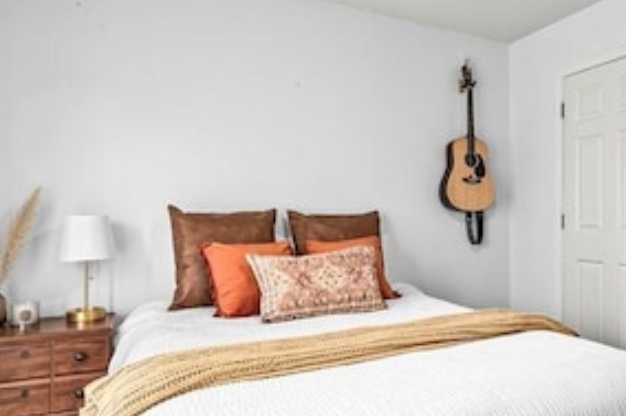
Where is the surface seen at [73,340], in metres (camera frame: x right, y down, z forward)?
(-0.96, 0.56, 2.61)

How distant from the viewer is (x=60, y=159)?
120 inches

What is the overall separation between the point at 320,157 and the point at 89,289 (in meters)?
1.41

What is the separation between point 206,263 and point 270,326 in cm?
66

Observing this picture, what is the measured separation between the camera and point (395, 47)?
363 cm

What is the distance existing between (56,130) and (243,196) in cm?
94

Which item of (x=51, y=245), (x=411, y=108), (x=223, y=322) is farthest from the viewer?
(x=411, y=108)

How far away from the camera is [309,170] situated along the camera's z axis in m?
3.43

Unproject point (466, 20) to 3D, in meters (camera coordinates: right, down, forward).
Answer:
(1.06, -1.27, 3.55)

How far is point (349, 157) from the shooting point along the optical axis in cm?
352

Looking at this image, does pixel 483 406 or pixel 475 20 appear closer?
pixel 483 406

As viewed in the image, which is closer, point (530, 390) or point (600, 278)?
point (530, 390)

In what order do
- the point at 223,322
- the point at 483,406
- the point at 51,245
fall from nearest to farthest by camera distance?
1. the point at 483,406
2. the point at 223,322
3. the point at 51,245

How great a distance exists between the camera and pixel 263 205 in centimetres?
334

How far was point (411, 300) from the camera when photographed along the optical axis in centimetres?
283

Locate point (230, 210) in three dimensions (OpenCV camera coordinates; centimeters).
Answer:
(-42, 1, 329)

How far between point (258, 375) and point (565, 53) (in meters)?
2.95

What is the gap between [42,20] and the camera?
10.0 ft

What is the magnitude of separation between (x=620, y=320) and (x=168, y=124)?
2.80 meters

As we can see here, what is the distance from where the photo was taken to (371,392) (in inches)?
53.7

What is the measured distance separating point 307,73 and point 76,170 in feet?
4.42

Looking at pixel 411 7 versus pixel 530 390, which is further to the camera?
pixel 411 7

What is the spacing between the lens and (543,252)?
11.7 feet
